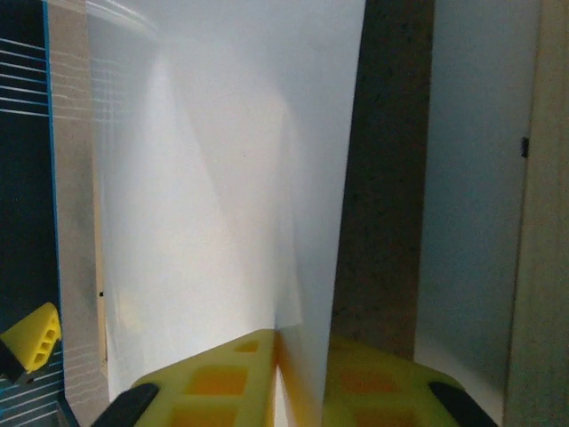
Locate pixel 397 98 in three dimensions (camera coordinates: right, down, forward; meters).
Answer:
(0.039, -0.042, 0.122)

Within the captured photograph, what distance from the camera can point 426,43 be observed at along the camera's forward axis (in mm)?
113

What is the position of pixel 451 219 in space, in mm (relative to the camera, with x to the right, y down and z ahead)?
(53, 1, 110)

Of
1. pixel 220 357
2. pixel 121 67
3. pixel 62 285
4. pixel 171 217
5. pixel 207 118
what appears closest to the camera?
pixel 220 357

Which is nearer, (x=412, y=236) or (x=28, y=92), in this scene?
(x=412, y=236)

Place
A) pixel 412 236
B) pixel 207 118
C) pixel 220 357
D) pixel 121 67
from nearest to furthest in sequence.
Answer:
pixel 220 357 → pixel 412 236 → pixel 207 118 → pixel 121 67

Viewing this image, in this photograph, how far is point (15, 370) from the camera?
0.340 meters

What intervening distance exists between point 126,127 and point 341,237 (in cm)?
20.9

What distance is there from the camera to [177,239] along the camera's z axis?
0.716 feet

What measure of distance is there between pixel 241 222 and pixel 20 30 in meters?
0.654

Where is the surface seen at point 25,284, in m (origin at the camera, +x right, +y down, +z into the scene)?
(-0.454, 0.117, 0.600)

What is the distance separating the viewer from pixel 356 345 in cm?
7.8

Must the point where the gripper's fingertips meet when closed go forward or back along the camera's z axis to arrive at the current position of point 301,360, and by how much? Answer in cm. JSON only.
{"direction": "back", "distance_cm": 1.8}

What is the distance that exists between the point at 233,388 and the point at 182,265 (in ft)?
0.509

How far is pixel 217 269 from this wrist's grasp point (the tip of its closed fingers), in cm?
10.1

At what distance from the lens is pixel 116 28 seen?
0.912ft

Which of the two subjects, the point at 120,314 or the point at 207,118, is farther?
the point at 120,314

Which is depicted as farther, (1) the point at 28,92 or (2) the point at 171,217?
(1) the point at 28,92

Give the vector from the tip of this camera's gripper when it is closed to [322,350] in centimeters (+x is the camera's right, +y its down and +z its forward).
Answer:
(0.6, -0.8, -2.4)

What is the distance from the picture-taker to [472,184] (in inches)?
4.13

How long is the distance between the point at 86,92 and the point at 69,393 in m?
0.474

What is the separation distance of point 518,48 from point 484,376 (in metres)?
0.095

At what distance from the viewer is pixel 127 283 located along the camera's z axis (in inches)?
11.20

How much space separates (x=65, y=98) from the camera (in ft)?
1.576

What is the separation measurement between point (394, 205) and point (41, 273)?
0.690 meters

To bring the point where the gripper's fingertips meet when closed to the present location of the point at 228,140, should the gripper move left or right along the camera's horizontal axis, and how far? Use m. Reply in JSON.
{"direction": "left", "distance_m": 0.030}

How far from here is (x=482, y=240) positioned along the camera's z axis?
0.339ft
